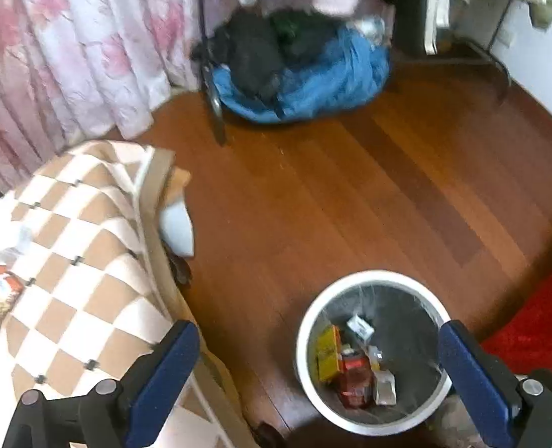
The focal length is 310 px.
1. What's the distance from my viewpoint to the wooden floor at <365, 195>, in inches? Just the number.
34.0
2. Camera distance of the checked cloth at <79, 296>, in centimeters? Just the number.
28.2
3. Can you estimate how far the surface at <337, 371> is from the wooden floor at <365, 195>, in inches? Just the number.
20.8
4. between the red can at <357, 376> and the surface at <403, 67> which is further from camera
surface at <403, 67>
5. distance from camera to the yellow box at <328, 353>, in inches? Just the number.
20.7
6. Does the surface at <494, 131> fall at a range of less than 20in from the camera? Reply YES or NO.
NO
